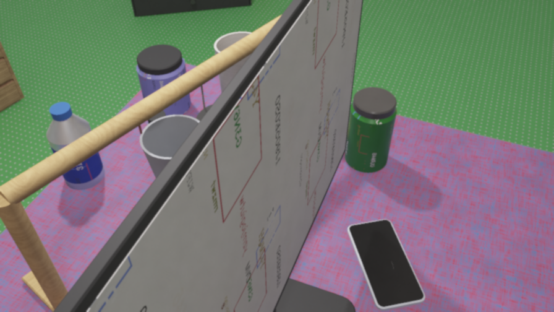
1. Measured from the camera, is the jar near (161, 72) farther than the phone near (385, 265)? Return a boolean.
true
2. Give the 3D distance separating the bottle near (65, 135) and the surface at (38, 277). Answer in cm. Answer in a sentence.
The distance is about 24.0 centimeters.
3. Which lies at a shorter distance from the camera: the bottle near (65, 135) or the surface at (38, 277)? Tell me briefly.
The surface at (38, 277), I think.
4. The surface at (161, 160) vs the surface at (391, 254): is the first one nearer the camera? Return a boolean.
true
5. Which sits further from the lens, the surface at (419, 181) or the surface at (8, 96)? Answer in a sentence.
It's the surface at (8, 96).
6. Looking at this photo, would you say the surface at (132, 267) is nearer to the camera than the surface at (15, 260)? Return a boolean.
true
